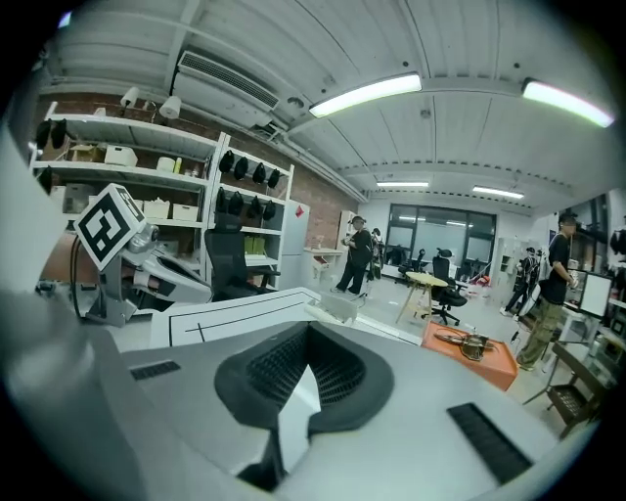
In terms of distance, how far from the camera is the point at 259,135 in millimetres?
1963

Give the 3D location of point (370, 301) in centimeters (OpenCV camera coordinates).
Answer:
(107.5, 99.3, 255.0)

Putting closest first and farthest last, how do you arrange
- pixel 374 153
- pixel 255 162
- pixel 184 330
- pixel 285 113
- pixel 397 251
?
pixel 184 330, pixel 255 162, pixel 285 113, pixel 374 153, pixel 397 251

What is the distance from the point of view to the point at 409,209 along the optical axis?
427.0 cm

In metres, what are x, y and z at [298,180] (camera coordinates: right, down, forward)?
(-0.287, -1.451, 2.984)

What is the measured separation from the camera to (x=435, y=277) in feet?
6.366

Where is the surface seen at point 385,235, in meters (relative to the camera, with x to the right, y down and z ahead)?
(2.547, -0.453, 4.792)

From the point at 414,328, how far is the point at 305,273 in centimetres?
207.5

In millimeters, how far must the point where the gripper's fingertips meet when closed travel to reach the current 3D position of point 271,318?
366

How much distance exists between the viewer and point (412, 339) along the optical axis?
359 mm

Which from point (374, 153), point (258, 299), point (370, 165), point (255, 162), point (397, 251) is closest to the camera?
point (258, 299)

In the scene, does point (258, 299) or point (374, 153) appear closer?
point (258, 299)

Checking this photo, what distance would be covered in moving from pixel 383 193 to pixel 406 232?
1559 mm

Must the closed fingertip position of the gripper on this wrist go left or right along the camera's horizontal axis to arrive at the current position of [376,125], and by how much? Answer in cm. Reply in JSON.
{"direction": "right", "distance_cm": 101.6}

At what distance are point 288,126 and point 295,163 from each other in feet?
2.773

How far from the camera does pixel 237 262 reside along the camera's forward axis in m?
1.297

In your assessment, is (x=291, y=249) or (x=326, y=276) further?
(x=326, y=276)

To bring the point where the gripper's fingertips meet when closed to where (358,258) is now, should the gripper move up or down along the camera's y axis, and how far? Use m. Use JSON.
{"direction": "down", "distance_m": 0.133}

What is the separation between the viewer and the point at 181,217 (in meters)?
1.121

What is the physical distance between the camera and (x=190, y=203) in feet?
5.136

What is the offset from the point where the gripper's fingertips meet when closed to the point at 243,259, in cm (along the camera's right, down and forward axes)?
(-68.3, 6.1, 128.5)

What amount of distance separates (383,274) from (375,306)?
2.687 m

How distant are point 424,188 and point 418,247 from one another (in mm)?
1821

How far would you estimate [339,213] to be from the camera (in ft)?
14.490

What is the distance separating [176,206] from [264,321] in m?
1.444

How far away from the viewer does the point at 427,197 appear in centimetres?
379.0
